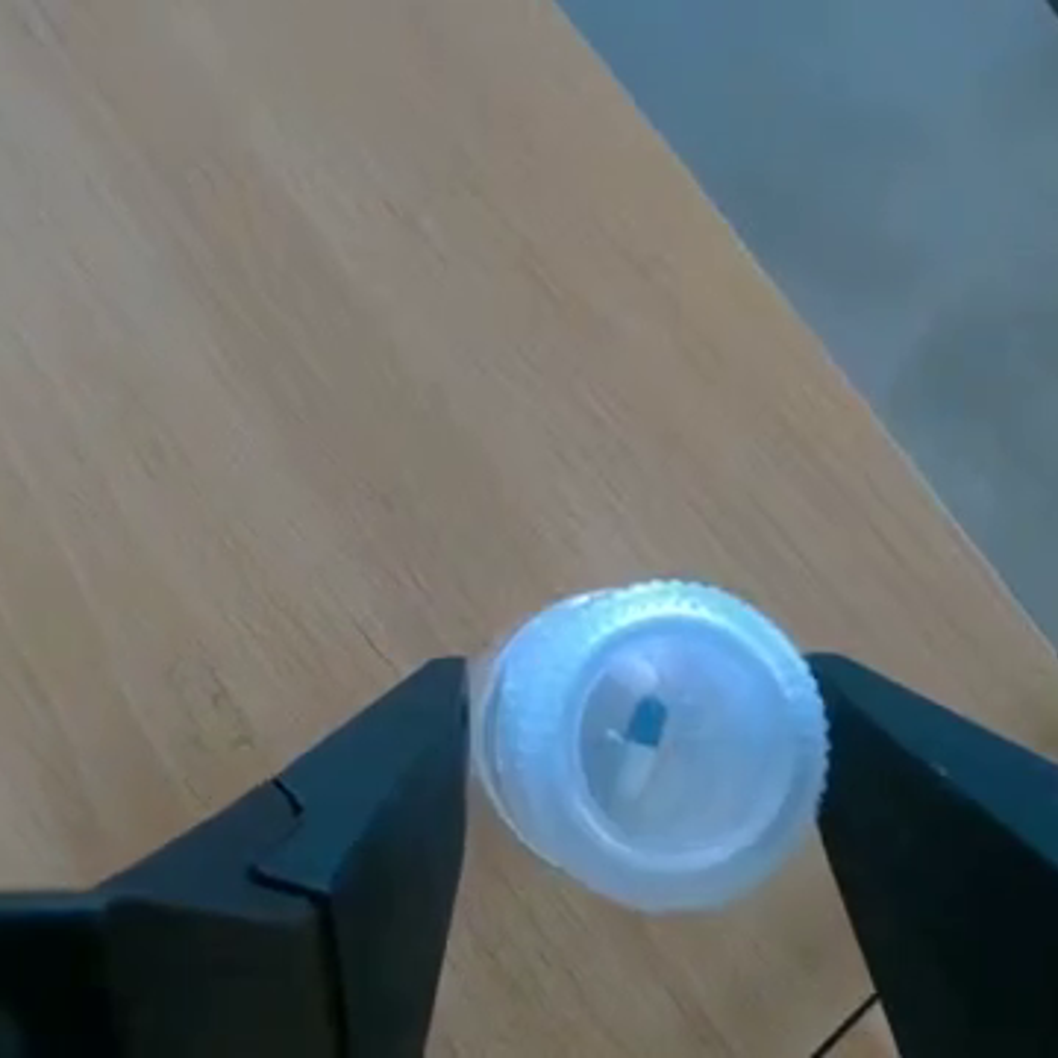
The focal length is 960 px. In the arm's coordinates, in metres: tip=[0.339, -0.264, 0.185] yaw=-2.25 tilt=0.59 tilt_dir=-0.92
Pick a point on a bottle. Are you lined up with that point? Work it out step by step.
Bottle: at (648, 721)
Where the gripper would land: (653, 691)
Error right in the image ≈ -0.006 m
Error up in the image ≈ -0.004 m
Image right, in the arm's axes = (cos(yaw), sin(yaw)) = (cos(-2.25), sin(-2.25)) = (-0.628, -0.778)
Image up, in the arm's axes = (-sin(yaw), cos(yaw)) = (0.778, -0.628)
Move = error right × image right + error up × image up = -0.006 × (-0.628, -0.778) + (-0.004) × (0.778, -0.628) = (0.001, 0.007) m
New position = tip + move = (0.339, -0.264) + (0.001, 0.007) = (0.340, -0.257) m
Length of the move = √(0.001² + 0.007²) = 0.007 m
Lined up (within 0.02 m)? 0.007 < 0.02, so yes
